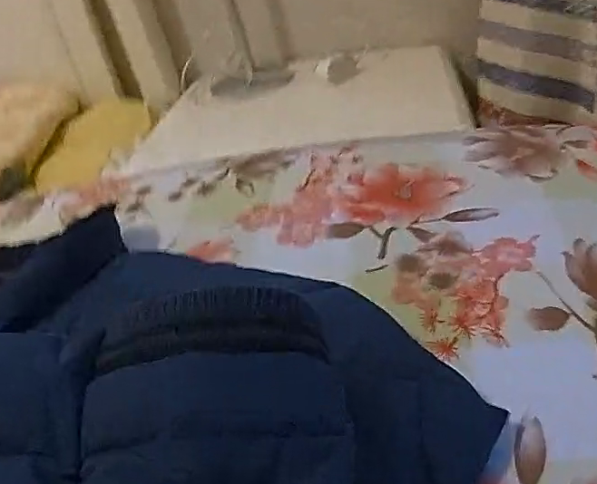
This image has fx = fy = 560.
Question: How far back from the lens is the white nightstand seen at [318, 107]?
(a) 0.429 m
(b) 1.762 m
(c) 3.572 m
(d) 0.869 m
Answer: d

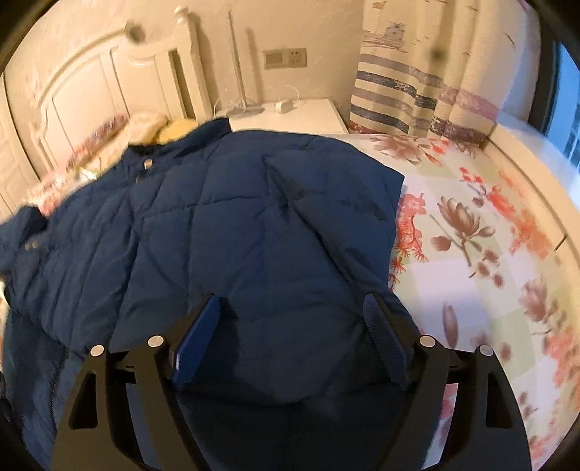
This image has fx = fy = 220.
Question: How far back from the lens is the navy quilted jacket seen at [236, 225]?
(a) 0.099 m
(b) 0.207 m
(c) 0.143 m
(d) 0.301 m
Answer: c

